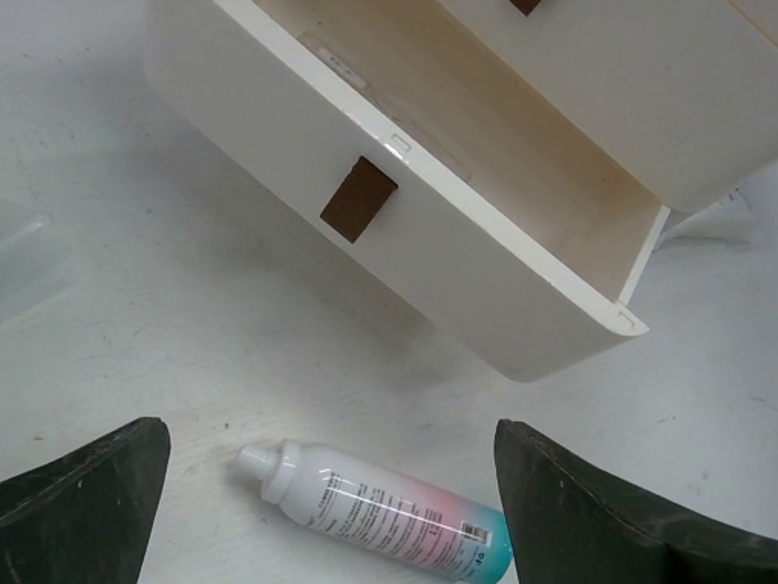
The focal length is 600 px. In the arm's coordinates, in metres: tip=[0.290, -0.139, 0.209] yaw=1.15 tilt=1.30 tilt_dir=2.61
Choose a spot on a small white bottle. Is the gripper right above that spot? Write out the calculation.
Small white bottle: pixel (394, 514)
Going straight down, the gripper lands at: (206, 528)
Gap right in the picture: about 0.088 m
Gap up in the picture: about 0.007 m
Picture right, in the arm's axes = (cos(yaw), sin(yaw)) = (cos(1.15), sin(1.15)) = (0.408, 0.913)
Picture up, in the arm's axes = (-sin(yaw), cos(yaw)) = (-0.913, 0.408)
Move = gap right * picture right + gap up * picture up = 0.088 * (0.408, 0.913) + 0.007 * (-0.913, 0.408) = (0.030, 0.083) m
New position = tip + move = (0.290, -0.139) + (0.030, 0.083) = (0.320, -0.056) m
Distance to move = sqrt(0.030^2 + 0.083^2) = 0.088 m
Lined up (within 0.02 m)? 0.088 >= 0.02, so no
